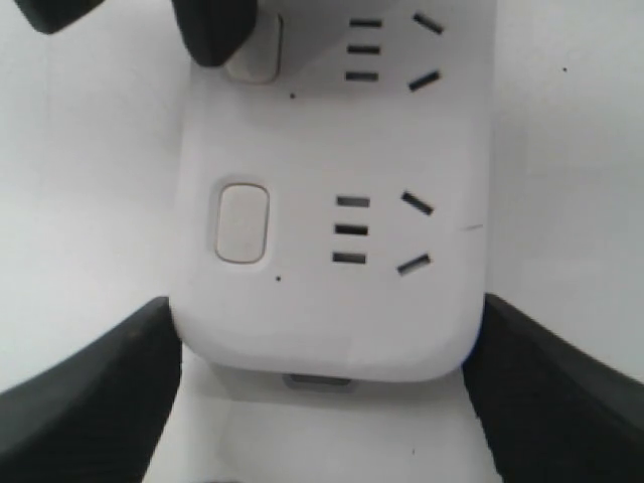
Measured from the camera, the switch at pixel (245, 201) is 0.11 meters away.
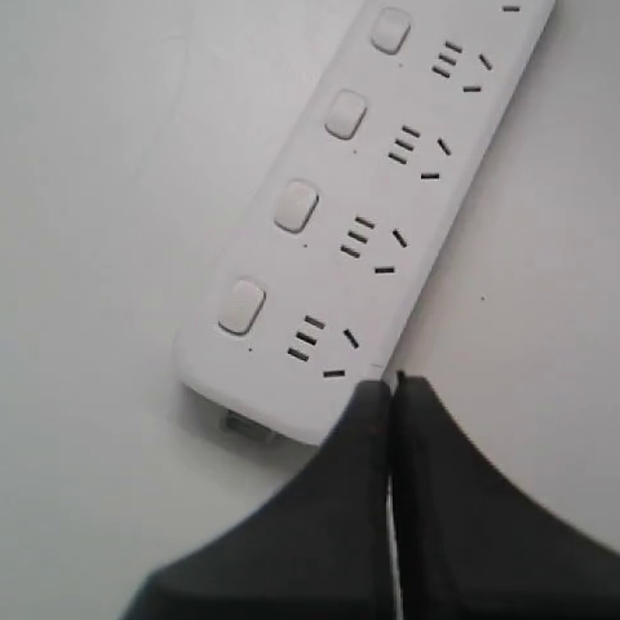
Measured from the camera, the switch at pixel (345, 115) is 0.24 meters away.
